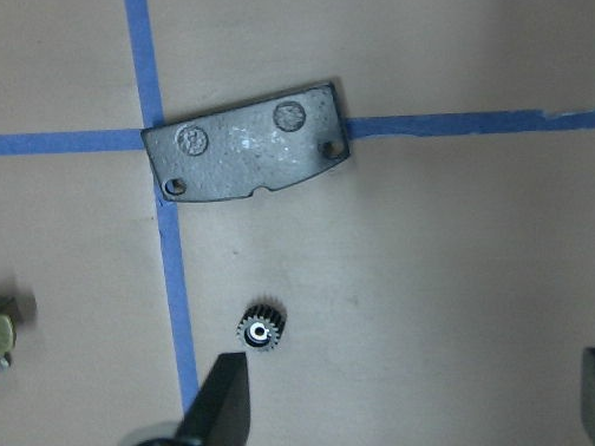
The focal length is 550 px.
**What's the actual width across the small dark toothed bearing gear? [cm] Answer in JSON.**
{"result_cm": 2.1}

